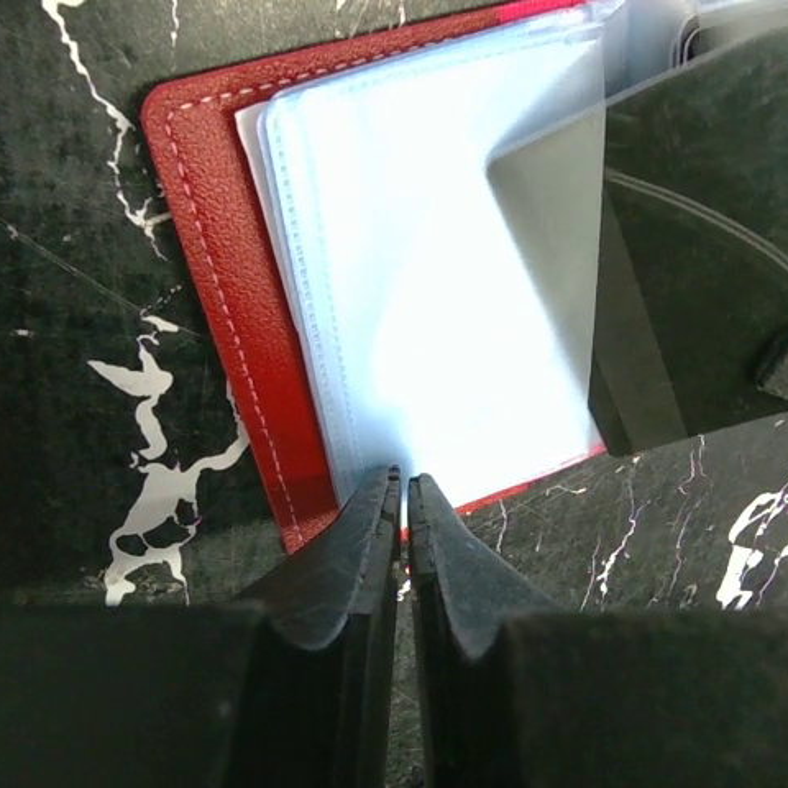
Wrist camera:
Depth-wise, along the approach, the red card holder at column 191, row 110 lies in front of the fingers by 17mm.
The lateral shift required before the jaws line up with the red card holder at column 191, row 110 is 30mm left.
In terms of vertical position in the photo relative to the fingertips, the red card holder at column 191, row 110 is further up.
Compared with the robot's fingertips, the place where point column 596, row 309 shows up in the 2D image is higher.
